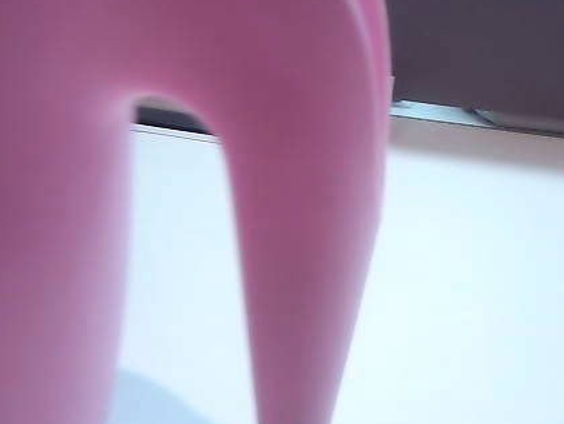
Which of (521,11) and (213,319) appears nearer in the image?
(213,319)

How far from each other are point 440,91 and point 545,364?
393 mm

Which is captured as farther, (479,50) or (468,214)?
(479,50)

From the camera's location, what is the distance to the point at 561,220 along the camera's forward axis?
46.3cm

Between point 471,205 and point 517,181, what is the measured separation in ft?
0.26

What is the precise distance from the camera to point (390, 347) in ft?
1.06

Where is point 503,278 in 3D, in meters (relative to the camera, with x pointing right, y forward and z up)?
(0.144, 0.385, -0.043)

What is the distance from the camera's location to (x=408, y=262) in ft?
1.31

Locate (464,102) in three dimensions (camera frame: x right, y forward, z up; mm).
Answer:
(195, 641, 117)

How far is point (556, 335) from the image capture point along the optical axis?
1.096 feet

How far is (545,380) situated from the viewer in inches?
11.85

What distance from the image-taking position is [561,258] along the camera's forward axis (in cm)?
41.0

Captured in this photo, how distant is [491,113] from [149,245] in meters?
0.41

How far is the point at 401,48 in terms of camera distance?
63.0cm

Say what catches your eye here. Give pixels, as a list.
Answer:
- handle (302, 242)

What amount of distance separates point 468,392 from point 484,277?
0.367 feet

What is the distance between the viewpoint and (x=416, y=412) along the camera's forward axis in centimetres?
28.0

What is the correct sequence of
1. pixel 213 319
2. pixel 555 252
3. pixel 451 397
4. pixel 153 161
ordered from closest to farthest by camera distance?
1. pixel 451 397
2. pixel 213 319
3. pixel 555 252
4. pixel 153 161
